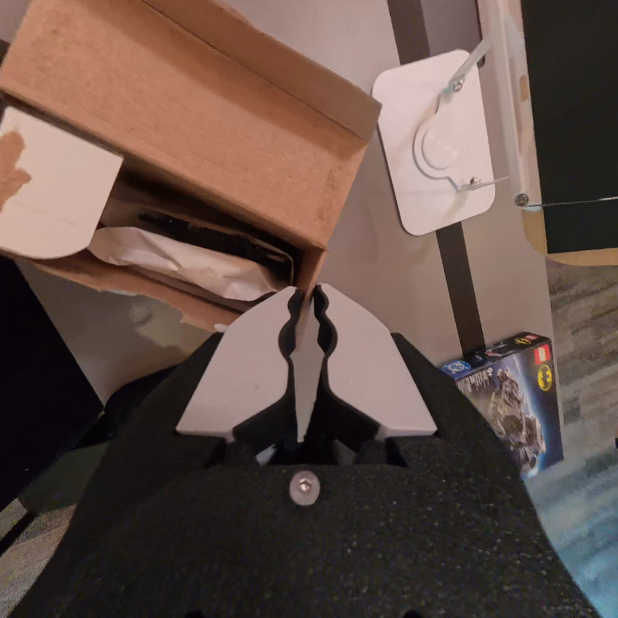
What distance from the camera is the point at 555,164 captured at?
0.234 m

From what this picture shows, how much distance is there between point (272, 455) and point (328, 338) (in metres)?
0.380

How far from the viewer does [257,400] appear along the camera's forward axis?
71mm

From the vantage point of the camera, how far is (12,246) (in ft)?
0.327

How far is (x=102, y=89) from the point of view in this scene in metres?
0.098

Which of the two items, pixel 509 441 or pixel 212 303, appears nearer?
pixel 212 303

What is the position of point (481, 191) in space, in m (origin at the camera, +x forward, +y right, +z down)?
(0.413, 0.274, -0.187)

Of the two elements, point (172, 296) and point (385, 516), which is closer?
point (385, 516)

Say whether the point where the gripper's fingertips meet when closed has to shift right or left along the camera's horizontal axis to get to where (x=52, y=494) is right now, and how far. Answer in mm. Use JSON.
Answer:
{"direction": "left", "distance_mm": 418}

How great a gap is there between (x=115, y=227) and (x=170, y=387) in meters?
0.114

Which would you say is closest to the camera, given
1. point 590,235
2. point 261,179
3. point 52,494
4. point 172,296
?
point 261,179

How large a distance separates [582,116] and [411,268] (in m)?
0.237

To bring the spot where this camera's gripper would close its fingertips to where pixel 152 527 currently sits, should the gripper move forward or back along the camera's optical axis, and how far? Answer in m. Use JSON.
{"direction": "back", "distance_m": 0.099}

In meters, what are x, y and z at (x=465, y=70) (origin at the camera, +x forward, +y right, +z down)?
(0.335, 0.203, -0.308)

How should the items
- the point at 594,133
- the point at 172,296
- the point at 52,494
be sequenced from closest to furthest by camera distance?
the point at 172,296
the point at 594,133
the point at 52,494

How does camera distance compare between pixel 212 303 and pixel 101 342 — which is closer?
pixel 212 303

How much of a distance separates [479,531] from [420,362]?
0.044 meters

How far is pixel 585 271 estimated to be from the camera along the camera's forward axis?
1.339m

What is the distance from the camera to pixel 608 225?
22.2 centimetres

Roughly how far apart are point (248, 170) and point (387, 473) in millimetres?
123

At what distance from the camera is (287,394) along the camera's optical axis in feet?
0.238

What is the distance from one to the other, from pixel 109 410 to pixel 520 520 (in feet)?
1.505

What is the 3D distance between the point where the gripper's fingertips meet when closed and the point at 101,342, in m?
0.362

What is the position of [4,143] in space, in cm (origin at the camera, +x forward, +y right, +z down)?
(9.4, -11.1, -6.0)

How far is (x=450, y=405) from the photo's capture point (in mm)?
69

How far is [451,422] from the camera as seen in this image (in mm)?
65

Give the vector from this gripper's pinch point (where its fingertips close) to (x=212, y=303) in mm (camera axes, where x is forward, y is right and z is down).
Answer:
(28, -63, 6)
